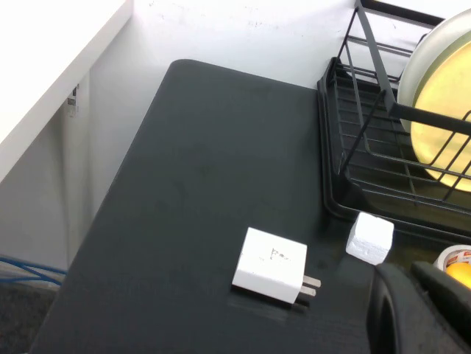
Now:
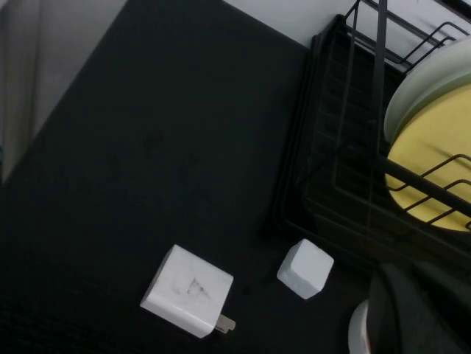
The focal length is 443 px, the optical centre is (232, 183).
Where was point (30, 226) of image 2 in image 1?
[126, 238]
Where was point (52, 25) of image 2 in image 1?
[99, 134]
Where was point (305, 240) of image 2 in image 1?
[361, 213]
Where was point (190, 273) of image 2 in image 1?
[268, 245]
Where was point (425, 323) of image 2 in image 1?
on the gripper
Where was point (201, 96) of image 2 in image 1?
[237, 135]
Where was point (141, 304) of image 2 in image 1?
[233, 282]
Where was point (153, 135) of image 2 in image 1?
[206, 166]
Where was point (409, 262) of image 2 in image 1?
[466, 221]
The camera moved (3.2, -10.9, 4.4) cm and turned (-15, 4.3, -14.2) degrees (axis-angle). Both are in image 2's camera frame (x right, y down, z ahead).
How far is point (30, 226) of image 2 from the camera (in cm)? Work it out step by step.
Match in image 1: (126, 238)
Lens distortion: small
Corrected for the turn = (126, 238) rotated by (15, -4.3, 14.2) degrees = (93, 89)
Disparity in y = 89 - 226 = -137 px
Pixels from centre = 89 - 183 = -94 px
Depth = (focal length * move down - pixels from centre * move ahead) / disparity = (443 * (-10.9) - (-94) * 4.4) / (-137) = (-4828.7 - (-413.6)) / (-137) = -4415.1 / (-137) = 32.2 cm
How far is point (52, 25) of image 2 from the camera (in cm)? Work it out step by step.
Match in image 1: (99, 134)
Lens distortion: small
Corrected for the turn = (99, 134) rotated by (15, -4.3, 14.2) degrees = (83, -32)
Disparity in y = -32 - 25 = -57 px
Pixels from centre = -32 - 183 = -215 px
Depth = (focal length * move down - pixels from centre * move ahead) / disparity = (443 * (-10.9) - (-215) * 4.4) / (-57) = (-4828.7 - (-946)) / (-57) = -3882.7 / (-57) = 68.1 cm
